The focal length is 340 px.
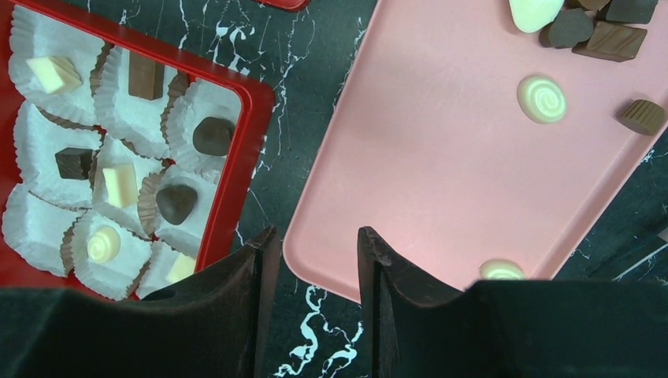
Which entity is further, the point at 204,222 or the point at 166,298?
the point at 204,222

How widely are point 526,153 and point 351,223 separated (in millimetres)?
150

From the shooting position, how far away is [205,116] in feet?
0.869

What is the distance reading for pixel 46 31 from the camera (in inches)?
10.41

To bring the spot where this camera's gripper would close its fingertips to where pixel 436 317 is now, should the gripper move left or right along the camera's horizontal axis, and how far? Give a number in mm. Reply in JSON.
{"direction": "right", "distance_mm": 21}

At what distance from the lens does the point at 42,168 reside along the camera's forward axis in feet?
0.996

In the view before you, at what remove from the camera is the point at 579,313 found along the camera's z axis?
32 millimetres

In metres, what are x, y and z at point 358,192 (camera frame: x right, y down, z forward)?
(0.020, 0.000, 0.288)

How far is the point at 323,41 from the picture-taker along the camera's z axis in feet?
0.837

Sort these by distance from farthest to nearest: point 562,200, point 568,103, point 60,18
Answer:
point 562,200 → point 568,103 → point 60,18

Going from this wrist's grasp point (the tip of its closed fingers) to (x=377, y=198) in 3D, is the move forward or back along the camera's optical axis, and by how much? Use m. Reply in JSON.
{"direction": "forward", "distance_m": 0.139}

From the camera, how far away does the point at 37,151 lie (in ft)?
0.972

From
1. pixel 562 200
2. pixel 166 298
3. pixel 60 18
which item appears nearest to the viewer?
pixel 166 298

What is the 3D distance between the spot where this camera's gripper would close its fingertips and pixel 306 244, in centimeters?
16.3

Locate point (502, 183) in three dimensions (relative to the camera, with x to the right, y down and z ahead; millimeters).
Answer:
(135, -7, 273)

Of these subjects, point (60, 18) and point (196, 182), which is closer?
point (60, 18)

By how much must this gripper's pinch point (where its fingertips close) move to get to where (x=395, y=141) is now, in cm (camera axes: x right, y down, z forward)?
(5.6, -5.8, 12.2)

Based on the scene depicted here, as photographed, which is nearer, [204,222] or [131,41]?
[131,41]

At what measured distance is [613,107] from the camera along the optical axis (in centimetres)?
24.6

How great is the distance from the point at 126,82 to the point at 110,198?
0.331 feet

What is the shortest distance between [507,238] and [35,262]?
447 mm

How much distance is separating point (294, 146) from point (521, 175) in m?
0.183

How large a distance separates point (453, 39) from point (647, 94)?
0.469 feet

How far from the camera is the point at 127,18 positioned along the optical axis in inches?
10.40

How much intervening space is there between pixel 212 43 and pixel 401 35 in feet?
0.474

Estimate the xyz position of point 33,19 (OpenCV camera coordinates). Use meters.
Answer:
(-0.229, -0.132, 0.258)

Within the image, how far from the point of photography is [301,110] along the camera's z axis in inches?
10.78
